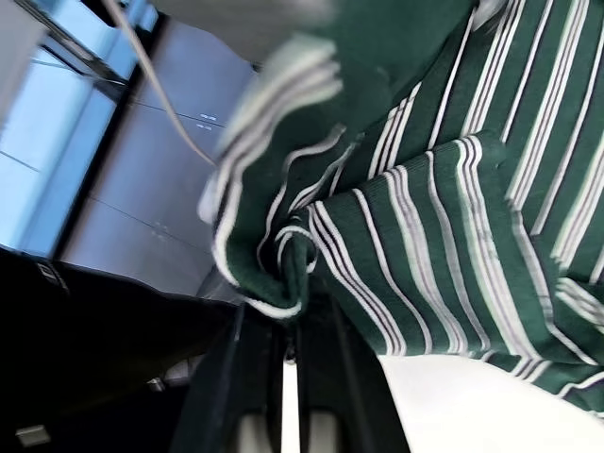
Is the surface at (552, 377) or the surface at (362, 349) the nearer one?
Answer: the surface at (362, 349)
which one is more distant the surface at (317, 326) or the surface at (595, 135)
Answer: the surface at (595, 135)
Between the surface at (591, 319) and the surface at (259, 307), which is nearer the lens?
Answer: the surface at (259, 307)
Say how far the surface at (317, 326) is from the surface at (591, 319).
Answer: 167 mm
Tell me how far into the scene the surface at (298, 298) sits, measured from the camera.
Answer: 70 mm
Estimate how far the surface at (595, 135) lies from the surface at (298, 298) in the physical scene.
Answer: 179 mm
